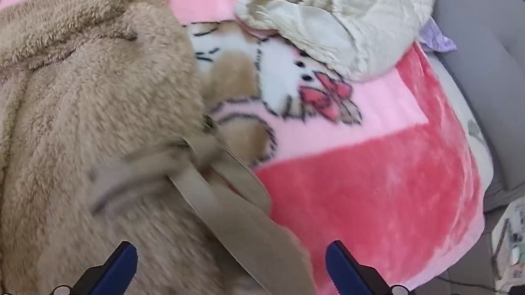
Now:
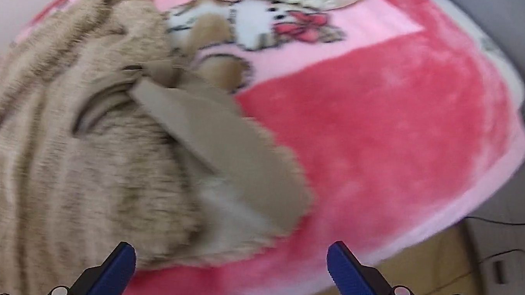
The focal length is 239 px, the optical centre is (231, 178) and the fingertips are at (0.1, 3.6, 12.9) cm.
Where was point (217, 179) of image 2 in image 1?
[246, 279]
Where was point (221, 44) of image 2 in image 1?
[248, 100]
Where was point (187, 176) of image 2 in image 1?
[221, 275]
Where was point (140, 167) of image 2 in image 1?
[177, 268]
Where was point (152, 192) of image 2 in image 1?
[189, 292]
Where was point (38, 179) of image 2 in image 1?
[19, 209]
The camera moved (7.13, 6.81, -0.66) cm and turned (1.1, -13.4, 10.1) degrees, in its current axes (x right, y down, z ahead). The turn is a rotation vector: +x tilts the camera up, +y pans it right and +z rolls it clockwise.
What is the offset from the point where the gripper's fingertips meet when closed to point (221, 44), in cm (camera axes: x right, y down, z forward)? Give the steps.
Match in image 1: (248, 100)
Lens distortion: noticeable, but triangulation still works here
Corrected for the turn = (248, 100) rotated by (-1.1, 13.4, -10.1) degrees = (291, 95)
Disparity in x = 291 - 221 = 70 px
Pixels from centre = 291 - 231 = 60 px
Depth = (focal length × move right - pixels from centre × move ahead) / disparity = (239 × 7.13 - 60 × (-0.66)) / 70 = (1704.07 - (-39.6)) / 70 = 1743.67 / 70 = 24.9 cm
Right of the camera ≈ -1.2 cm
Down from the camera ≈ -15.7 cm
From the fingertips = (right, down, depth) - fingertips = (-1.2, -15.7, 24.9) - (0.1, 3.6, 12.9) = (-1.3, -19.3, 12.0) cm
Would closing now pinch that exact spot? no
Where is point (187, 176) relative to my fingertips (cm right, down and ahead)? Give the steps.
Match in image 1: (221, 275)
Lens distortion: small
Corrected for the turn = (221, 275) rotated by (-1.1, 13.4, -10.1) degrees = (296, 278)
Disparity in x = 296 - 187 = 109 px
Pixels from centre = 296 - 231 = 65 px
Depth = (focal length × move right - pixels from centre × move ahead) / disparity = (239 × 7.13 - 65 × (-0.66)) / 109 = (1704.07 - (-42.9)) / 109 = 1746.97 / 109 = 16.0 cm
Right of the camera = (x - centre x) × depth / focal length = (187 - 231) × 16.0 / 239 = -2.9 cm
Down from the camera = (y - centre y) × depth / focal length = (176 - 178) × 16.0 / 239 = -0.1 cm
From the fingertips = (right, down, depth) - fingertips = (-2.9, -0.1, 16.0) - (0.1, 3.6, 12.9) = (-3.0, -3.7, 3.1) cm
Would closing now pinch that exact spot? no
